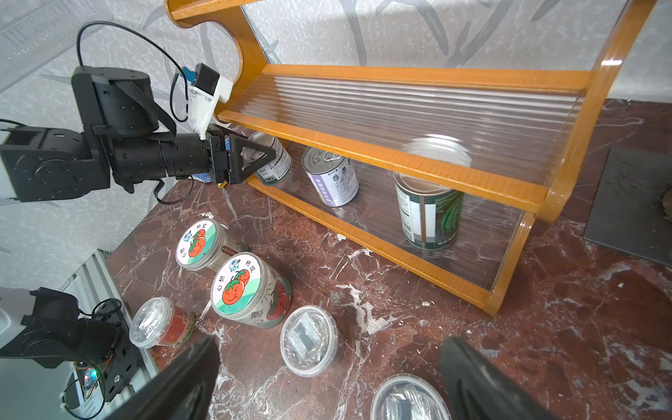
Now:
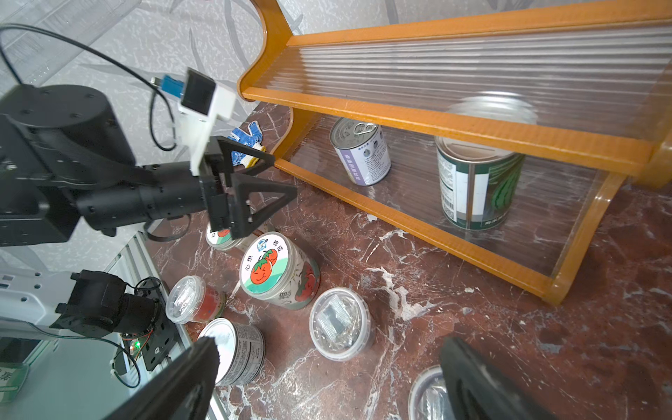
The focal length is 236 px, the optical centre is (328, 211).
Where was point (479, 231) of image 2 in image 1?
[434, 250]
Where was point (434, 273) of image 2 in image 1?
[396, 289]
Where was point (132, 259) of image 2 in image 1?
[89, 280]
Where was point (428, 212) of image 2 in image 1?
[391, 232]
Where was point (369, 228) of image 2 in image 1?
[338, 247]
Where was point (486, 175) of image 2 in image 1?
[434, 205]
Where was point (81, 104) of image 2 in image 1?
moved
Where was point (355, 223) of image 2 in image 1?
[326, 242]
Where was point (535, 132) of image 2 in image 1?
[467, 173]
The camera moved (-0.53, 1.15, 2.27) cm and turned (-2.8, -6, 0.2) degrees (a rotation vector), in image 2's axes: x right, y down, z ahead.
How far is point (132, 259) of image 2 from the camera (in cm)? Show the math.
Same point in image 1: (89, 280)
Lens distortion: small
Corrected for the turn = (89, 280) rotated by (2.8, 6, -0.2) degrees = (137, 263)
Parallax in x = 137 - 132 = 5 px, too small to triangulate
Depth ~ 62.5 cm
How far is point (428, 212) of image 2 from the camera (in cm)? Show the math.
Same point in image 1: (391, 232)
Lens distortion: small
Corrected for the turn = (391, 232) rotated by (2.8, 6, -0.2) degrees = (418, 221)
Parallax in x = 418 - 428 = -10 px
Pixels from centre = 418 - 328 = 90 px
Depth = (focal length * move right - pixels from centre * move ahead) / parallax = (236 * (-0.53) - 90 * 2.27) / (-10) = (-125.08 - 204.3) / (-10) = -329.38 / (-10) = 32.9 cm
